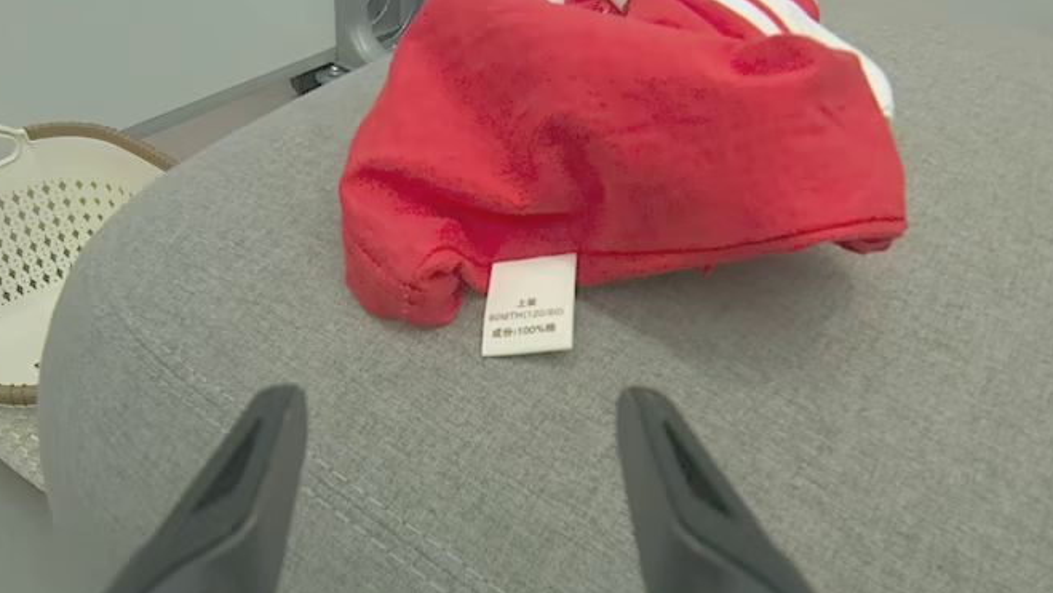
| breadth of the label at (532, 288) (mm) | 24 |
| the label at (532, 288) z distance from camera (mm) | 218 |
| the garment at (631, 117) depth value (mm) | 186 |
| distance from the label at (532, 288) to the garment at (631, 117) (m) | 0.053 |
